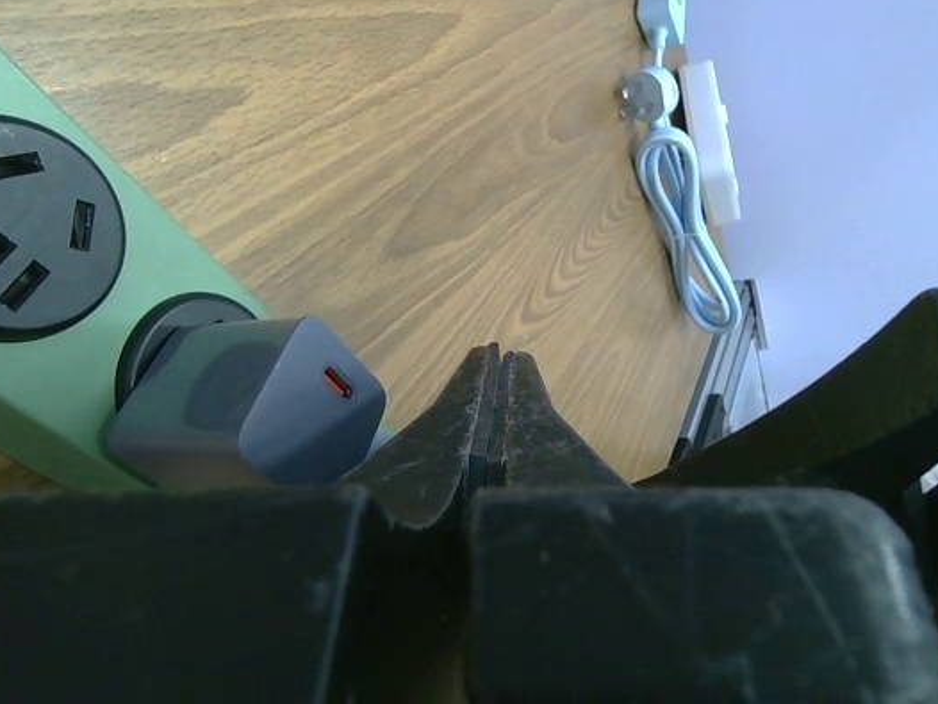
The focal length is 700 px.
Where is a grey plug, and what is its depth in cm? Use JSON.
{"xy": [246, 416], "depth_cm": 11.2}
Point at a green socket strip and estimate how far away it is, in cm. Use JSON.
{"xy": [59, 312], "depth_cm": 11.3}
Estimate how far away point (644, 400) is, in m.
0.474
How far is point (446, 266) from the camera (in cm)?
27.6
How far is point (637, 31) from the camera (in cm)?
54.6
